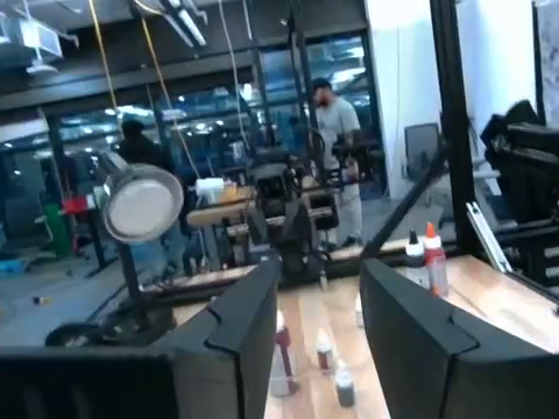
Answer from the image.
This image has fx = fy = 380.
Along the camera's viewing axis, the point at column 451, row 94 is 73 centimetres out.
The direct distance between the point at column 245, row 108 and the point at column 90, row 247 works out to 245 centimetres.
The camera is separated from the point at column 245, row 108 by 416 centimetres.
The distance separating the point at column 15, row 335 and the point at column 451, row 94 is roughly 345 centimetres.
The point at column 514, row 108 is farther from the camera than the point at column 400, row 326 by 217 centimetres.
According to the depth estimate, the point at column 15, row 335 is 292 centimetres from the camera.
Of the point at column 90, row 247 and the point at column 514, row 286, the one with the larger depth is the point at column 90, row 247.
